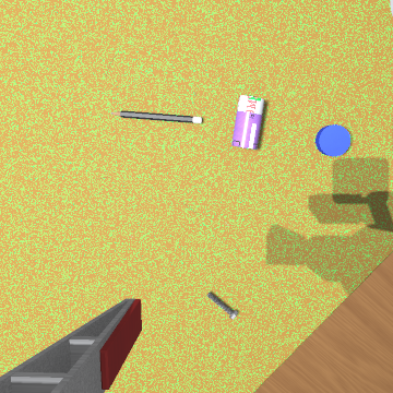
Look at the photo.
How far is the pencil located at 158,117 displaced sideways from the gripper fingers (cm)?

left: 10.4 centimeters

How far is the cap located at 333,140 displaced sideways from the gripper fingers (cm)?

right: 7.2 centimeters

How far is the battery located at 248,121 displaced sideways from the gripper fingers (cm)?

left: 1.3 centimeters

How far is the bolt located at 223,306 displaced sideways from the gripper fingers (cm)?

left: 4.0 centimeters

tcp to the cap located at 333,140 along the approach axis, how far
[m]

around 0.271 meters

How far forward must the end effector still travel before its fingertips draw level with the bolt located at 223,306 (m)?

around 0.278 meters

